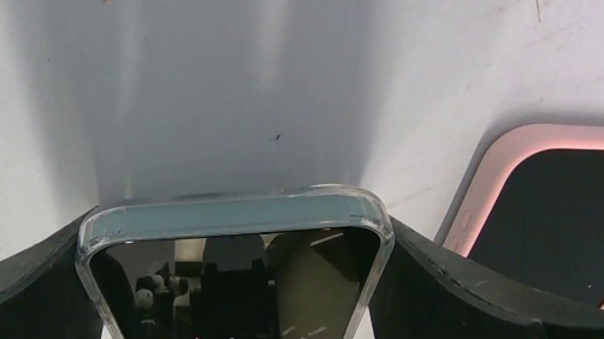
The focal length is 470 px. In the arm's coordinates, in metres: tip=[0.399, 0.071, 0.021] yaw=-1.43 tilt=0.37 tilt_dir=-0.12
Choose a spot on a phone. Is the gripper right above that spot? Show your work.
Phone: pixel (231, 298)
Where the gripper would land: (237, 214)
Offset right in the picture: about -0.004 m
Offset up in the picture: about -0.013 m
Picture right, in the arm's axes = (cos(yaw), sin(yaw)) = (cos(-1.43), sin(-1.43)) = (0.140, -0.990)
Picture up, in the arm's axes = (-sin(yaw), cos(yaw)) = (0.990, 0.140)
Move = offset right * picture right + offset up * picture up = -0.004 * (0.140, -0.990) + (-0.013) * (0.990, 0.140) = (-0.013, 0.002) m
Target = tip + move = (0.399, 0.071) + (-0.013, 0.002) = (0.386, 0.073) m
Distance to move = sqrt((-0.013)^2 + 0.002^2) = 0.013 m
Lined up (within 0.02 m)? 0.013 < 0.02, so yes
